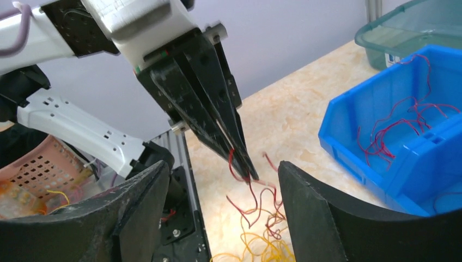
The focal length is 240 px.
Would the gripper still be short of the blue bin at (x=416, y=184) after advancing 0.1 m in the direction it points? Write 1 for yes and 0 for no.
0
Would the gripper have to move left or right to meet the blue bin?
right
